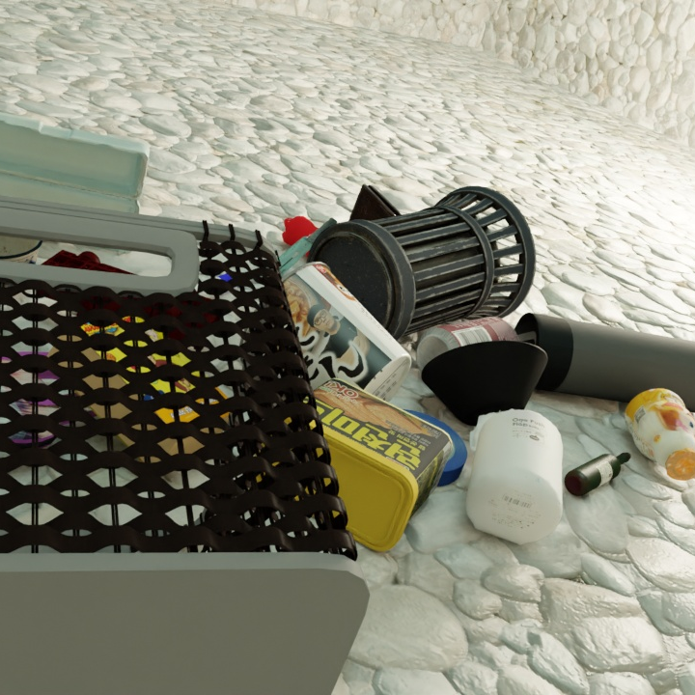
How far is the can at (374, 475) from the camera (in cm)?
71.6
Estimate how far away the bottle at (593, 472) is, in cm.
84.4
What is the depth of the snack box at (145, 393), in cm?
70.7
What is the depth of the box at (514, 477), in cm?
77.0
